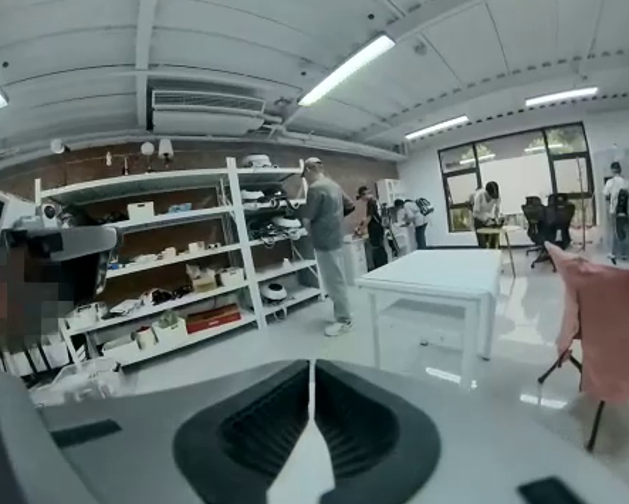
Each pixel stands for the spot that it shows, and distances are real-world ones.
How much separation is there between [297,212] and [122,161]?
2.335 metres

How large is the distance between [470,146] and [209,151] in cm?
544.2

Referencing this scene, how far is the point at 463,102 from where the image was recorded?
2.567 m

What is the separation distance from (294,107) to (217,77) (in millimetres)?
1223

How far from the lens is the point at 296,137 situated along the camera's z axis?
3071 millimetres

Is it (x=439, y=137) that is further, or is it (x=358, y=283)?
(x=439, y=137)

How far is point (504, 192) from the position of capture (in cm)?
379.9

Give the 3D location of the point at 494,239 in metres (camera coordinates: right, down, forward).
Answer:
(2.452, -0.176, 2.410)

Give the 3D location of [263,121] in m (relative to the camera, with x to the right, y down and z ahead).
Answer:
(-0.672, -1.728, 2.533)

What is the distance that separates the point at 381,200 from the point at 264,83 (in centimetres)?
356.1

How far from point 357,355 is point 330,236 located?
104.7 cm

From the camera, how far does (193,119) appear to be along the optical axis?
2073 mm

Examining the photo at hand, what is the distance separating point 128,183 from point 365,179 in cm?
436.5

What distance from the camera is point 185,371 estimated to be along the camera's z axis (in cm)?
162.3

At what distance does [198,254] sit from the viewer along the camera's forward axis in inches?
79.14

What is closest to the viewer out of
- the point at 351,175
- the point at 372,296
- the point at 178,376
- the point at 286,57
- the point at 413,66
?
the point at 372,296

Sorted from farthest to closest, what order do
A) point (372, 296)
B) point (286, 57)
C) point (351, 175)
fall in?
point (351, 175) → point (286, 57) → point (372, 296)

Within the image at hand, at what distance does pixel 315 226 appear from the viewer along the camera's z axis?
1.920 metres

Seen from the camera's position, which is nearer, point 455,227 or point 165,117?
point 165,117

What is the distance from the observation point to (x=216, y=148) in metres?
2.692

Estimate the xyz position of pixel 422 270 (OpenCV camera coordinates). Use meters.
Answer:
(0.562, 0.096, 1.045)

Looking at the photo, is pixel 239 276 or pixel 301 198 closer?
pixel 239 276

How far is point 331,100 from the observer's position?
9.087 feet
